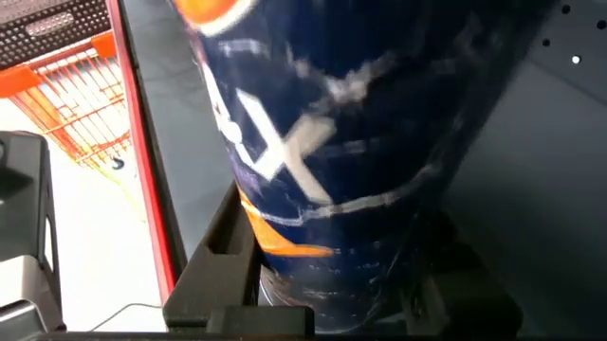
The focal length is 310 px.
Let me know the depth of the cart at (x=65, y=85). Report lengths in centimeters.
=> 62.2 centimeters.
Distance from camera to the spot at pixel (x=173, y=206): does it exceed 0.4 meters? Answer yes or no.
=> No.
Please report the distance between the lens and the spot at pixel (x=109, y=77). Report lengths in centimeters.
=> 65.4 centimeters.
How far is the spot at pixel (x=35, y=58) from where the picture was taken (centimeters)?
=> 56.5 centimeters.
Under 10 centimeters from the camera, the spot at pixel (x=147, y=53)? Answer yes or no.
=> No.
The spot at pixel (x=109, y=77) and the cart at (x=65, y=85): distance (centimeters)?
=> 8.0 centimeters.
